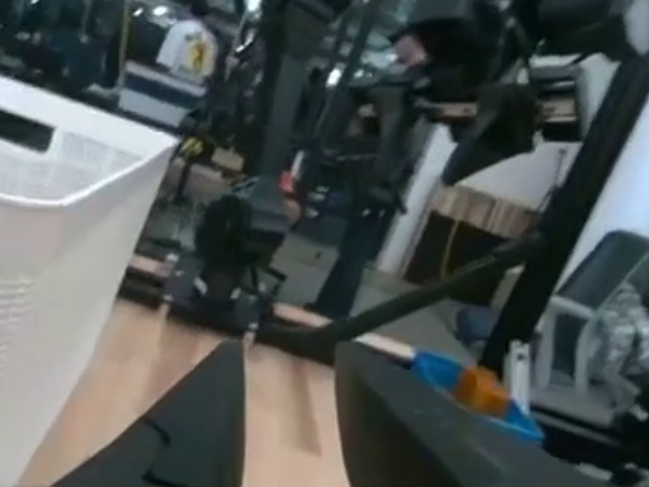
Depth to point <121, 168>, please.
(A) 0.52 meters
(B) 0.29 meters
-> A
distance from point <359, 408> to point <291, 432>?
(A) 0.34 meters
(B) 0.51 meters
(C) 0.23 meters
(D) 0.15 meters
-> B
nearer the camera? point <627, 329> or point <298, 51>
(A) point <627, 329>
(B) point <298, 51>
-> B
